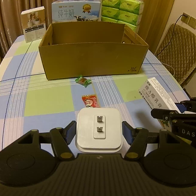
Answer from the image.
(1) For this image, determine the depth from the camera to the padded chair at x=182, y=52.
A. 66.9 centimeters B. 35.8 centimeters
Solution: A. 66.9 centimeters
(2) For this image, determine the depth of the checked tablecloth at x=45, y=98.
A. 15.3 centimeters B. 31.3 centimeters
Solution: B. 31.3 centimeters
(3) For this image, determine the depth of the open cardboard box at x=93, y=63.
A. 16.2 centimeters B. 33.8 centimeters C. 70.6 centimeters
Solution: B. 33.8 centimeters
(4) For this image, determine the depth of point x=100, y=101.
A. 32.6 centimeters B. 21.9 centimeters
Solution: A. 32.6 centimeters
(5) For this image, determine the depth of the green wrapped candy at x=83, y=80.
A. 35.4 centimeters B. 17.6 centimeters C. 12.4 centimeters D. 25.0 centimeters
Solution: A. 35.4 centimeters
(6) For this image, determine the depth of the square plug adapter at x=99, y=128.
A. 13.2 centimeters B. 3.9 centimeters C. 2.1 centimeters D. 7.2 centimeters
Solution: A. 13.2 centimeters
